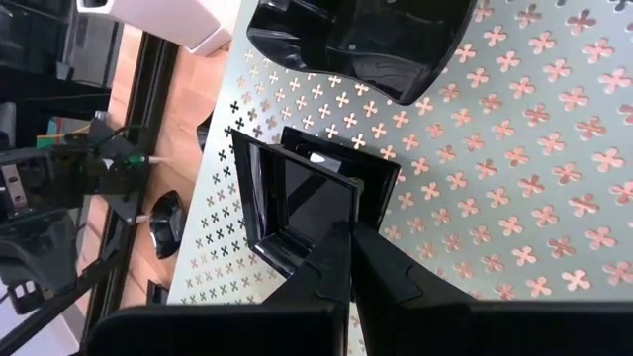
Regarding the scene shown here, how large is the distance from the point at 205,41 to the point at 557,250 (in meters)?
0.439

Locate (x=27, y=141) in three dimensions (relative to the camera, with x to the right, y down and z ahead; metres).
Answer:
(-0.745, -0.096, 0.803)

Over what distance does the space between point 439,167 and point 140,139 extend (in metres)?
0.518

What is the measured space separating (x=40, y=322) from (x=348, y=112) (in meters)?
0.625

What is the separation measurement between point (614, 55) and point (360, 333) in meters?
0.143

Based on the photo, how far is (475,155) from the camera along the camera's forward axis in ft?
0.409

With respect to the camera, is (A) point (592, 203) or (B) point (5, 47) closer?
(A) point (592, 203)

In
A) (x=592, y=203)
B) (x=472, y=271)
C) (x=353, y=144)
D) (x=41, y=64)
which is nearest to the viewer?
(x=592, y=203)

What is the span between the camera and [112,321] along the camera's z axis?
35mm

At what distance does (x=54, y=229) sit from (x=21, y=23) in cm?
369.7

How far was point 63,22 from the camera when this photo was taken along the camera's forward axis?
2933 mm

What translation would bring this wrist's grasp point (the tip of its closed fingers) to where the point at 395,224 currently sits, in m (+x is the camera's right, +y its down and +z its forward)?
(0.022, 0.002, 0.034)

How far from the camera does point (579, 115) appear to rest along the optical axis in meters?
0.106

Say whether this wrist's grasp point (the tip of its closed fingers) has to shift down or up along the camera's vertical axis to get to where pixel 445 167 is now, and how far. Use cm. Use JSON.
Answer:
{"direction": "up", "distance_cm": 2.3}

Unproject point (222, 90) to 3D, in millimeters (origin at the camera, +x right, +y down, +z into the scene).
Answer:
(-64, -57, 206)

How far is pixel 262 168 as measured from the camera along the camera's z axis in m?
0.131

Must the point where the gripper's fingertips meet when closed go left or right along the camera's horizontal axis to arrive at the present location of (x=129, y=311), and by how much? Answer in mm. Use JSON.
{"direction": "left", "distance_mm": 32}

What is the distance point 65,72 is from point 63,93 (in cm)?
280.3

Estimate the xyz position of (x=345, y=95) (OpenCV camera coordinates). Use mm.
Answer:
(12, -41, 156)

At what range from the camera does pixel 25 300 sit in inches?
13.17

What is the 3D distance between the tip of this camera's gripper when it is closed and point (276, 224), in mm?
45

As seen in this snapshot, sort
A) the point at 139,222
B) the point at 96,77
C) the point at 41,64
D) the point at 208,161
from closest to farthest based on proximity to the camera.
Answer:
the point at 208,161
the point at 139,222
the point at 96,77
the point at 41,64

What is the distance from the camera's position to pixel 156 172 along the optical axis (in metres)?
0.523

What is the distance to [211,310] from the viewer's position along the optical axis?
3.5cm

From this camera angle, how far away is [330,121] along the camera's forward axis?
0.161m

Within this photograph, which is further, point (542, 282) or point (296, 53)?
point (296, 53)
